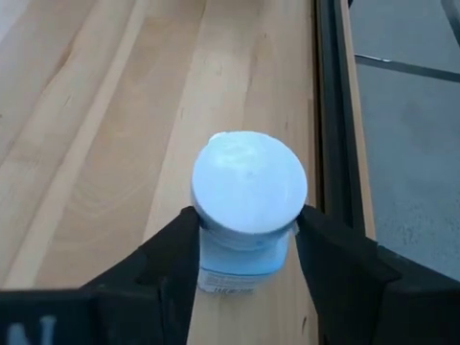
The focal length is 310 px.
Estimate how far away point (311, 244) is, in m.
0.095
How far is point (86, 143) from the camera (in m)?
0.199
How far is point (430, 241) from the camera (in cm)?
107.1
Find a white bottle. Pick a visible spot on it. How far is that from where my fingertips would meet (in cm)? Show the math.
Where the fingertips would meet: pixel (254, 221), depth ≈ 10.9 cm
White bottle: pixel (249, 176), depth ≈ 10.1 cm
Forward = object depth - fingertip depth = 10.1 - 10.9 = -0.8 cm
Right of the fingertips ≈ -0.2 cm
Down from the fingertips ≈ -1.6 cm
Total distance = √(forward² + right² + down²) = √((-0.8)² + (-0.2)² + (-1.6)²) = 1.8 cm
